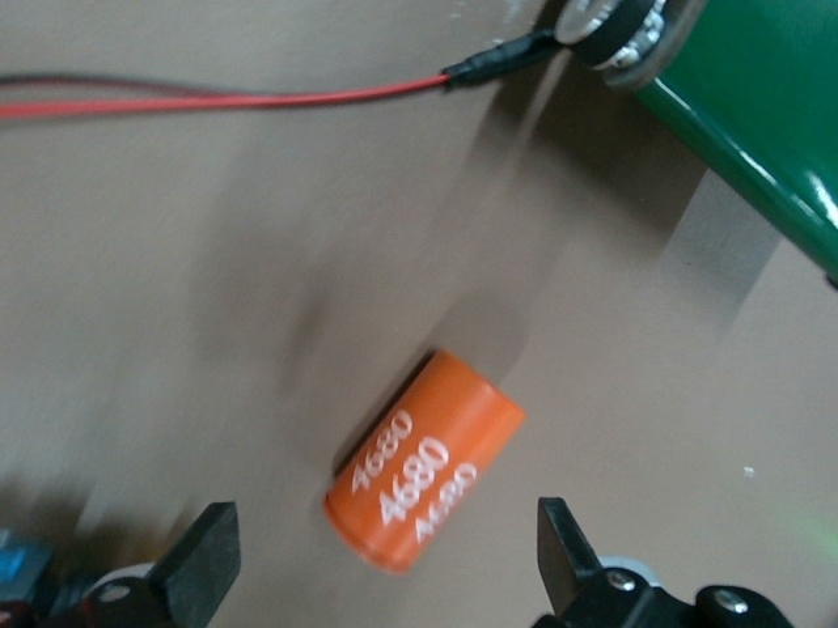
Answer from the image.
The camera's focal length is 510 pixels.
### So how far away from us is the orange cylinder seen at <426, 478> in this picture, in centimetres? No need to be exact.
Approximately 19 centimetres.

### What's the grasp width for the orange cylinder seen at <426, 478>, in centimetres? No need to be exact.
I'd put it at 4 centimetres.

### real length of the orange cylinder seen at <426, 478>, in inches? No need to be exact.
Around 3 inches long.

